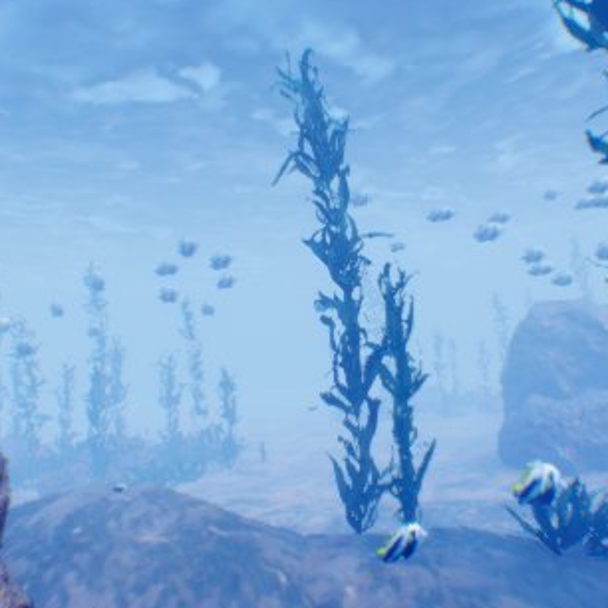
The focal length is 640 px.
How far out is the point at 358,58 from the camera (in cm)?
1999

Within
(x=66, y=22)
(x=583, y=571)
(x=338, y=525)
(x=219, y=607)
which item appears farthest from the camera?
(x=66, y=22)

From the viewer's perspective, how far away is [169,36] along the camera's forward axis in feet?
59.0

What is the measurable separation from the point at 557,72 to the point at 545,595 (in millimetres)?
20150

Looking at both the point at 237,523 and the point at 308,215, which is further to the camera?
the point at 308,215

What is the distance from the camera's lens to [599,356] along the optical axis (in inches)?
740

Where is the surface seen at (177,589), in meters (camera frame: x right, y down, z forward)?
(-1.24, 2.82, 6.44)

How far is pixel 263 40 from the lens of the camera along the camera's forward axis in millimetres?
18515

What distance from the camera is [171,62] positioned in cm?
1956

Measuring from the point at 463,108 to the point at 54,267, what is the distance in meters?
43.1

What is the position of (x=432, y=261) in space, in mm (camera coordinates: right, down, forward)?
(14548, -4923, 70809)

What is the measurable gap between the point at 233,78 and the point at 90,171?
473 inches

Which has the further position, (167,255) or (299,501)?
(167,255)

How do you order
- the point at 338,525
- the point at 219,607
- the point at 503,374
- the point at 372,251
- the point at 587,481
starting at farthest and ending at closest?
the point at 372,251, the point at 503,374, the point at 587,481, the point at 338,525, the point at 219,607

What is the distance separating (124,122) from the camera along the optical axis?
24.2 metres

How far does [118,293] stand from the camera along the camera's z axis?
3165 inches

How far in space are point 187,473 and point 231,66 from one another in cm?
1300

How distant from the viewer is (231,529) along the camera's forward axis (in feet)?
24.0

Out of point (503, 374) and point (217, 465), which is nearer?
point (503, 374)

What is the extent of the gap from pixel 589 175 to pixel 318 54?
23.9m

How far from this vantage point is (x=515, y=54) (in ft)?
66.7

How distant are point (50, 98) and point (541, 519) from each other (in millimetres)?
20505

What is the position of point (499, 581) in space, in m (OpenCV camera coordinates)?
(2.08, 2.91, 6.71)
